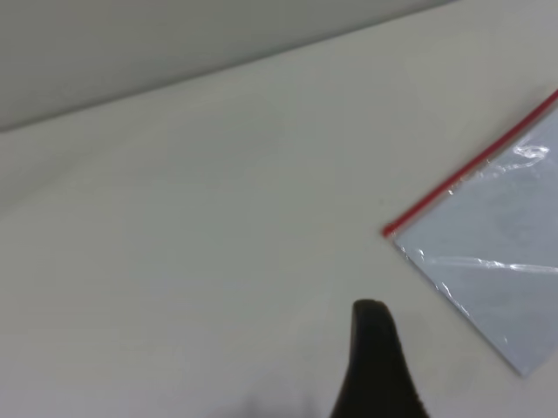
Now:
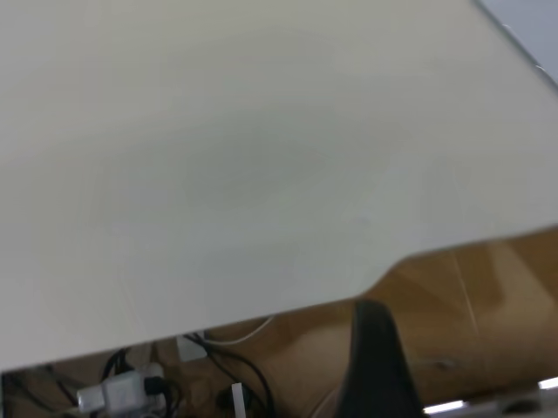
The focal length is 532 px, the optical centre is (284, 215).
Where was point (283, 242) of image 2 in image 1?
out of view
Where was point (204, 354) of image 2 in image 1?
out of view
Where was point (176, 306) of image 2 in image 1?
out of view
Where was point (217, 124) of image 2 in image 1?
[223, 399]
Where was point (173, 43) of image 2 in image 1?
[182, 335]
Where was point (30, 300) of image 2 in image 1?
out of view
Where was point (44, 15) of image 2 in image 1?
[80, 323]
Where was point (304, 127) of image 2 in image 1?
[290, 394]
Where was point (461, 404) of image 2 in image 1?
out of view
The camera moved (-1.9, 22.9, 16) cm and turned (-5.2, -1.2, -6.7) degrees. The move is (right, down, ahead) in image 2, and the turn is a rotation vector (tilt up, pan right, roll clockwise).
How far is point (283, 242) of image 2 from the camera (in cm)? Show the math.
In image 1: out of view, so can't triangulate
Depth by eye ≈ 45.0 cm
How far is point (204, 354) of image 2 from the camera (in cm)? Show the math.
In image 1: out of view, so can't triangulate
Depth by eye ≈ 113.6 cm
